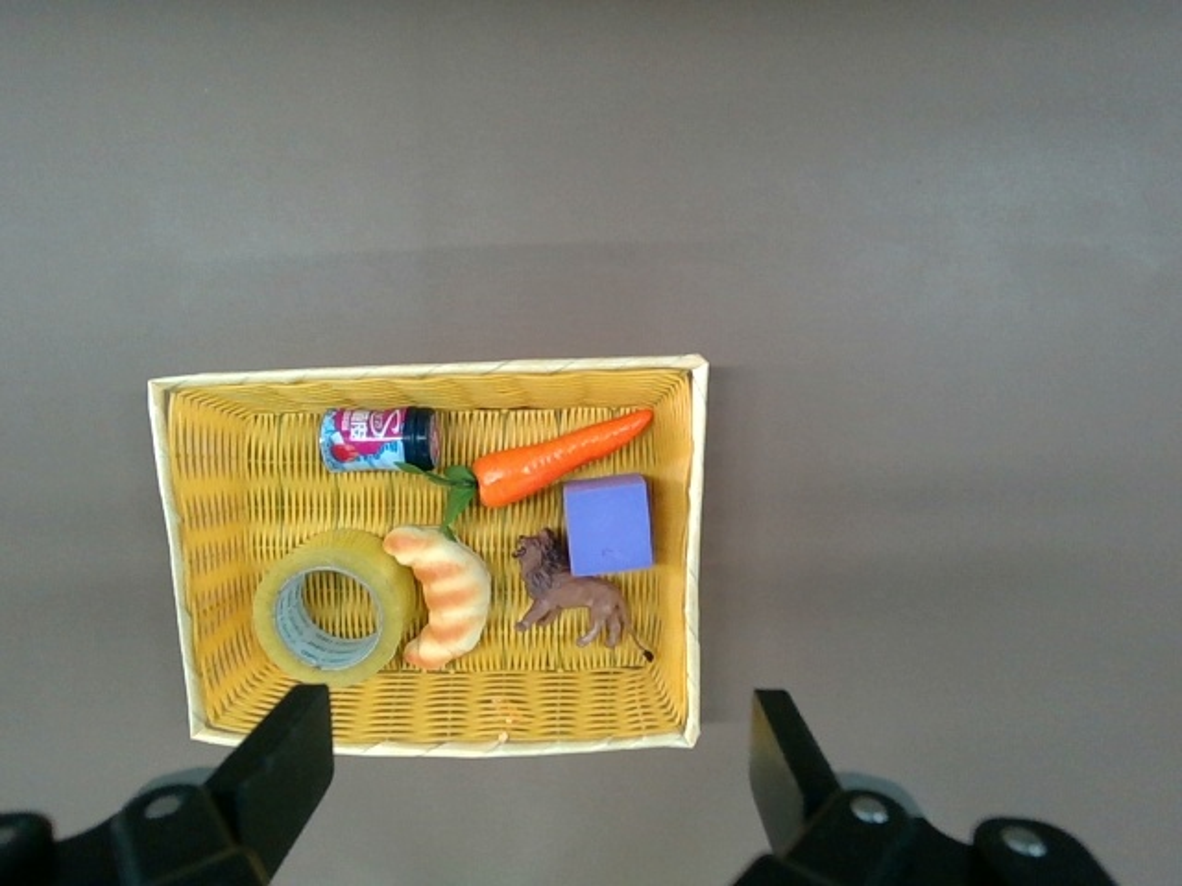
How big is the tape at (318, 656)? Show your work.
Actual size ≈ 11.8 cm
Edges: (278, 665), (388, 556)
Size in pixels = √((388 - 278)² + (665 - 556)²) = 155 px
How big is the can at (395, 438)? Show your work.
Actual size ≈ 8.4 cm
Edges: (320, 440), (438, 438)
Size in pixels = √((438 - 320)² + (440 - 438)²) = 118 px
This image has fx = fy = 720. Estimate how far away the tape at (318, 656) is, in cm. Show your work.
Depth = focal length × actual size / size in pixels = 720 × 11.8 / 155 = 54.8 cm
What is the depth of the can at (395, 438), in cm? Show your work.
Depth = focal length × actual size / size in pixels = 720 × 8.4 / 118 = 51.3 cm
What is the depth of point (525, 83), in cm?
53.1
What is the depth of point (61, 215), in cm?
54.6
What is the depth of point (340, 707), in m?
0.570
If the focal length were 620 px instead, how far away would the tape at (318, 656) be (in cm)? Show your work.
Depth = focal length × actual size / size in pixels = 620 × 11.8 / 155 = 47.2 cm
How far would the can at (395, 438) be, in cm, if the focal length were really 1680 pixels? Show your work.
Depth = focal length × actual size / size in pixels = 1680 × 8.4 / 118 = 119.6 cm
